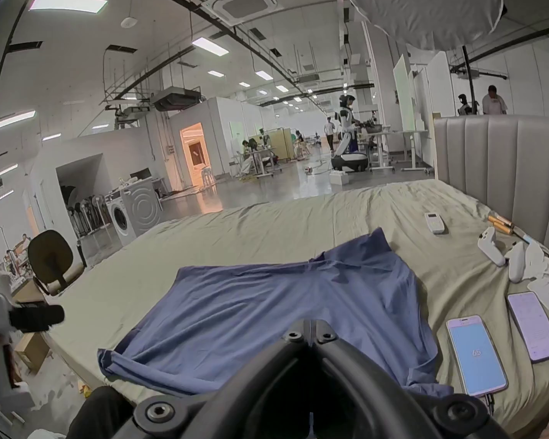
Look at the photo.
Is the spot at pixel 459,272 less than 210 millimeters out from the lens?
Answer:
no
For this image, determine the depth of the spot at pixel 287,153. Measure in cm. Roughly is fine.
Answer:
~727 centimeters
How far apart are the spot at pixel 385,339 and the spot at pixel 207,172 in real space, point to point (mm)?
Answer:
~7433 millimeters
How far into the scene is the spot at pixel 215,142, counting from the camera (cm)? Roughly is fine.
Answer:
~714 centimeters
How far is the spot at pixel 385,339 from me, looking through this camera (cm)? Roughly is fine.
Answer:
~28 centimeters
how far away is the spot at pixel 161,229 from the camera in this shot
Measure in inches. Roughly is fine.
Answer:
~53 inches
